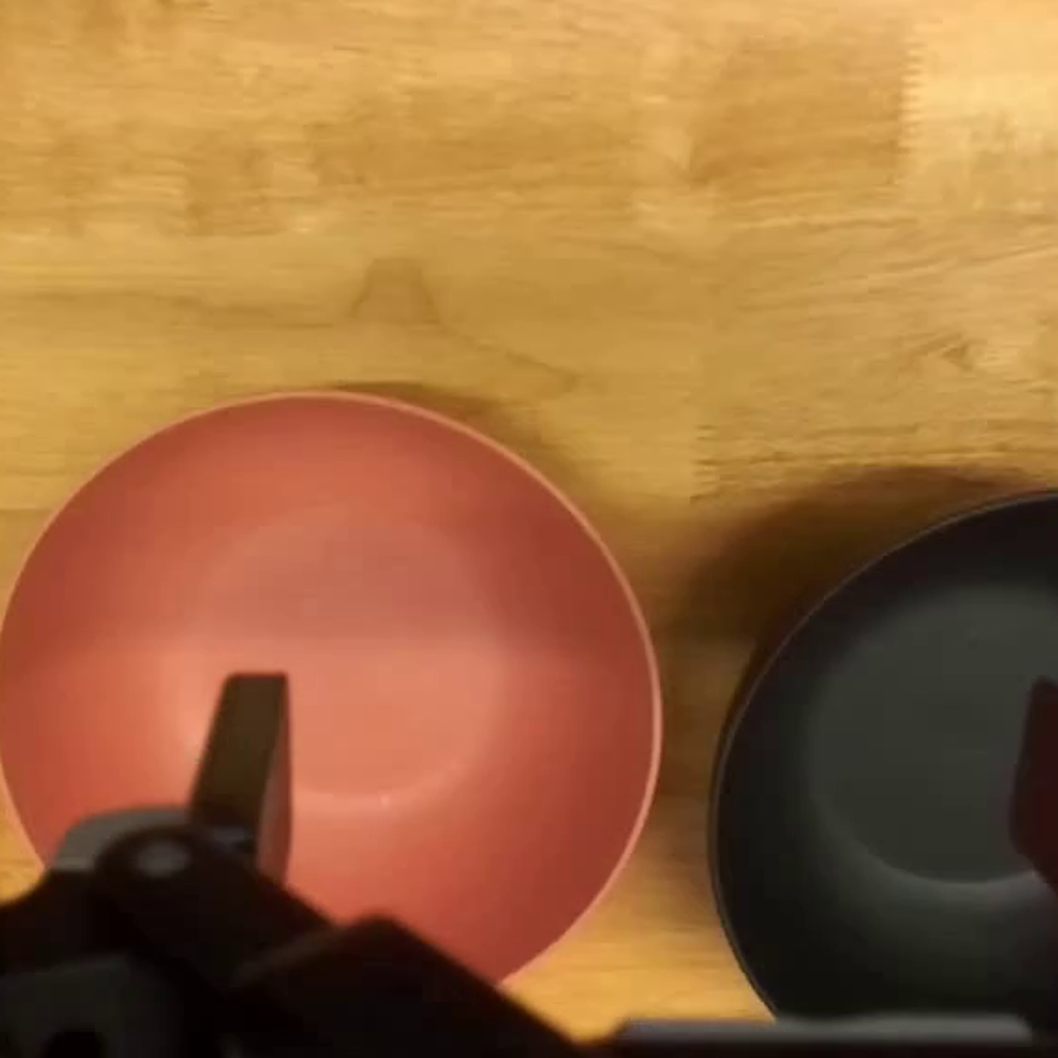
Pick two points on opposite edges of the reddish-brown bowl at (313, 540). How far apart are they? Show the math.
Real size: about 17.3 cm
Edges: (20, 575), (657, 747)
Size in pixels = sqrt((657 - 20)^2 + (747 - 575)^2) = 660 px
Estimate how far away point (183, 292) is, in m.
0.385
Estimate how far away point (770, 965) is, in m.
0.359
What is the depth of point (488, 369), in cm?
38.3
